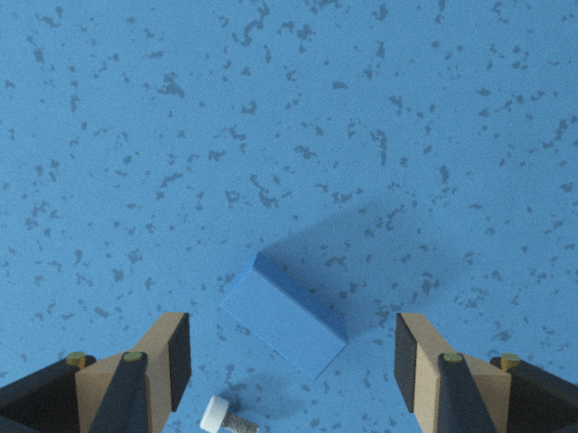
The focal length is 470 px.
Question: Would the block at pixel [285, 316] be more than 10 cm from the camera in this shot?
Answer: Yes

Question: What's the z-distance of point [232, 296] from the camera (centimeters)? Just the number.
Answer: 23.8

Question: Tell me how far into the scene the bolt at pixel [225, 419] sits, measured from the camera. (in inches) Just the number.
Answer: 10.7

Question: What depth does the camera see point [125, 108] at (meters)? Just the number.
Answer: 0.257

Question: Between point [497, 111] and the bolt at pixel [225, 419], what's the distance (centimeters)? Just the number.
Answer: 22.9

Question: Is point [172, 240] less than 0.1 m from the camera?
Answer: No

